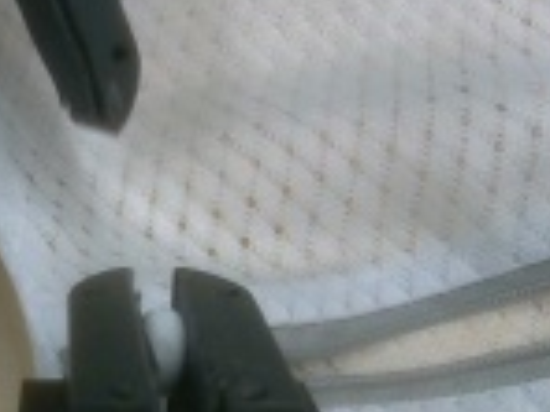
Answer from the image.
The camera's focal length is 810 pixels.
**i need the depth for pixel (x=410, y=161)
Use inches. Number only.**
6.7

**Tell me the distance from the viewpoint to pixel (x=447, y=120). Use inches. Number only.**
6.9

**What's the distance to pixel (x=9, y=354) from the camera position? Use inches. Number only.**
5.8

**distance from camera to pixel (x=544, y=46)? Use inches. Number only.**
7.3

**Depth of pixel (x=336, y=20) from the viewer? Use inches. Number only.**
7.1

**Is pixel (x=510, y=172) more than 10 inches from where the picture was taken?**
no

